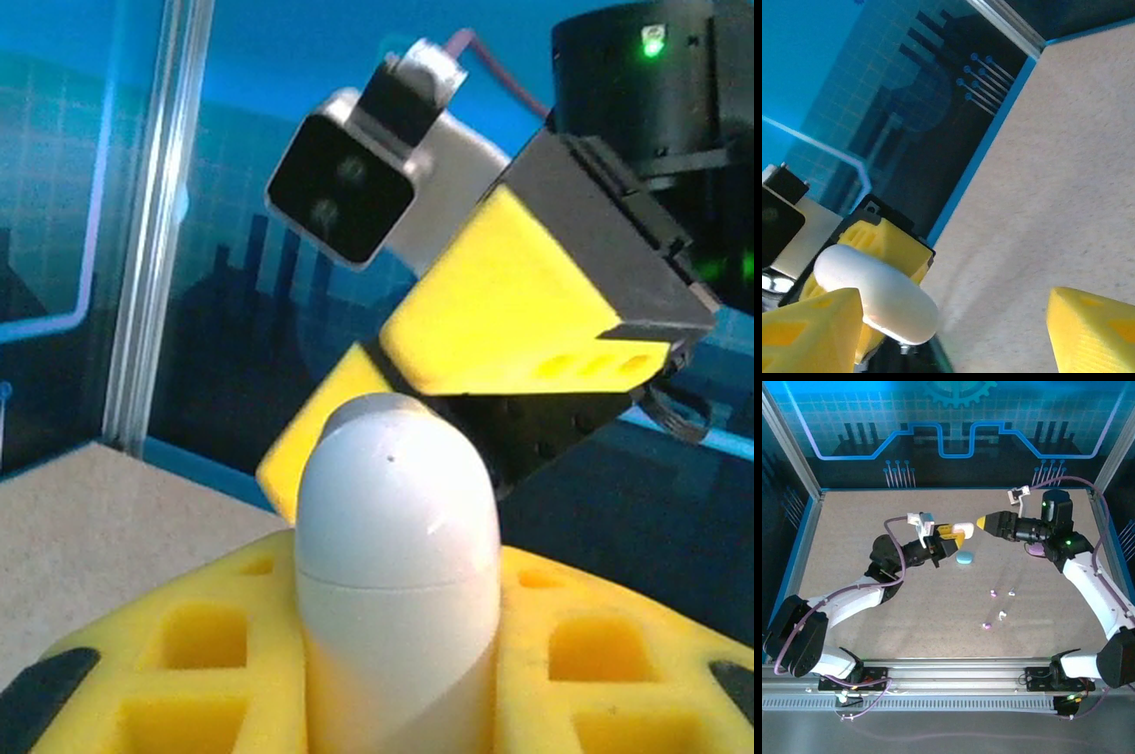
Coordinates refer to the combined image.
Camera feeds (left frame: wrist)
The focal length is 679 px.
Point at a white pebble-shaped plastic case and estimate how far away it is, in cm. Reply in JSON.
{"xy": [397, 571], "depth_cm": 6.1}
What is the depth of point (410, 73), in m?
0.203
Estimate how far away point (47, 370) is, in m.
0.715
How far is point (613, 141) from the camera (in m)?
0.234
